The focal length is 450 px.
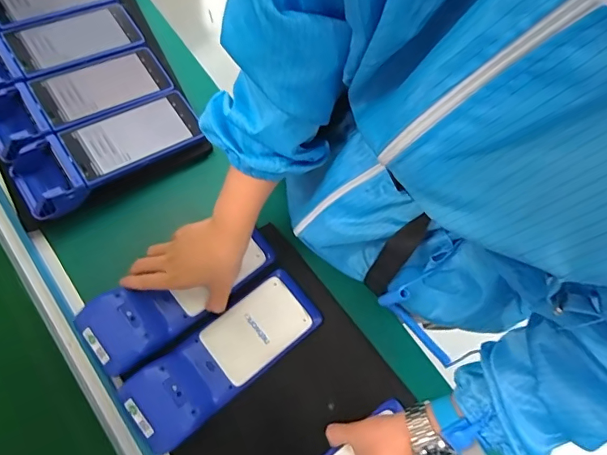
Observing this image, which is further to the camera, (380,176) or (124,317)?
(124,317)

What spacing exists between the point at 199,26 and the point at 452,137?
1.518 m

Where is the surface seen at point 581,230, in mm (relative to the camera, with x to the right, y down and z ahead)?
(122, 1, 210)

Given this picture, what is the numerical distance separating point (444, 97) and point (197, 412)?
36.9 cm

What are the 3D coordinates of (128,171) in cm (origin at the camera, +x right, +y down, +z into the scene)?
(-20.9, -6.6, 52.0)

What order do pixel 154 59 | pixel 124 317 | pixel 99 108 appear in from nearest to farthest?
pixel 124 317 < pixel 99 108 < pixel 154 59

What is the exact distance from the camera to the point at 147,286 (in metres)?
0.464

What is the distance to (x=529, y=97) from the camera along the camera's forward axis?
0.194 metres

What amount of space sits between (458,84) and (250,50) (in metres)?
0.165

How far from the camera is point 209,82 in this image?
670 millimetres

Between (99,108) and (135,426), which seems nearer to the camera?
(135,426)

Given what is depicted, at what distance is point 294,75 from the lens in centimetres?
32.6

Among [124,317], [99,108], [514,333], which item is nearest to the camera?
[514,333]

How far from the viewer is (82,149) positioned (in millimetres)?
506

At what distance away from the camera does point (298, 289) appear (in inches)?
20.72

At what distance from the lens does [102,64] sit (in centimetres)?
56.0

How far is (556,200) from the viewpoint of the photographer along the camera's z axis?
8.54 inches

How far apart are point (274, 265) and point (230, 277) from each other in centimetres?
8.3

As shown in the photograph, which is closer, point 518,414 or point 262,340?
point 518,414

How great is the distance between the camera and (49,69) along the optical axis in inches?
20.91

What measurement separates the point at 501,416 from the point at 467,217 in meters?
0.207

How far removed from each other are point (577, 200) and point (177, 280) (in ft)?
1.163

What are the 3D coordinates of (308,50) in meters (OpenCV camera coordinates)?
(0.003, -0.121, 0.309)
